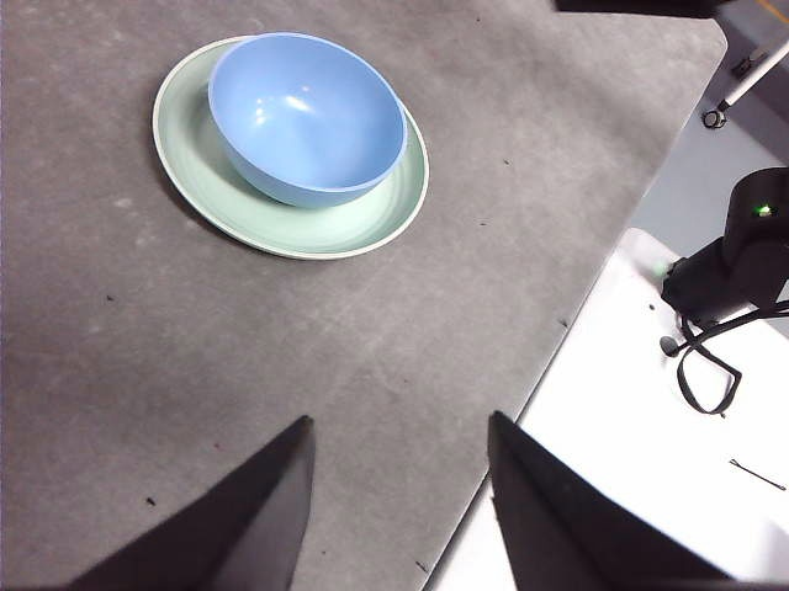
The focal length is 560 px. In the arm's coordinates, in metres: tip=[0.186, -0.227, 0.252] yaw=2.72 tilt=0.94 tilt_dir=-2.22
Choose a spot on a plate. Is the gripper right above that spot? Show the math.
Plate: at (371, 216)
Going straight down, the gripper lands at: (285, 554)
Offset right in the picture ~ 0.038 m
Offset up in the picture ~ 0.234 m
Picture right, in the arm's axes = (cos(yaw), sin(yaw)) = (cos(2.72), sin(2.72)) = (-0.912, 0.409)
Picture up, in the arm's axes = (-sin(yaw), cos(yaw)) = (-0.409, -0.912)
Move = offset right * picture right + offset up * picture up = 0.038 * (-0.912, 0.409) + 0.234 * (-0.409, -0.912) = (-0.130, -0.198) m
Target = tip + move = (0.186, -0.227) + (-0.130, -0.198) = (0.056, -0.425) m
Length of the move = sqrt((-0.130)**2 + (-0.198)**2) = 0.237 m
Lined up (within 0.02 m)? 0.237 >= 0.02, so no
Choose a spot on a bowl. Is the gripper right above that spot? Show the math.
Bowl: at (306, 117)
Going straight down, the gripper lands at: (285, 554)
Offset right in the picture ~ -0.020 m (as if seen from straight overhead; perspective puts the point's pixel right of the landing spot)
Offset up in the picture ~ 0.311 m
Picture right, in the arm's axes = (cos(yaw), sin(yaw)) = (cos(2.72), sin(2.72)) = (-0.912, 0.409)
Picture up, in the arm's axes = (-sin(yaw), cos(yaw)) = (-0.409, -0.912)
Move = offset right * picture right + offset up * picture up = -0.020 * (-0.912, 0.409) + 0.311 * (-0.409, -0.912) = (-0.109, -0.292) m
Target = tip + move = (0.186, -0.227) + (-0.109, -0.292) = (0.077, -0.519) m
Length of the move = sqrt((-0.109)**2 + (-0.292)**2) = 0.312 m
Lined up (within 0.02 m)? 0.312 >= 0.02, so no
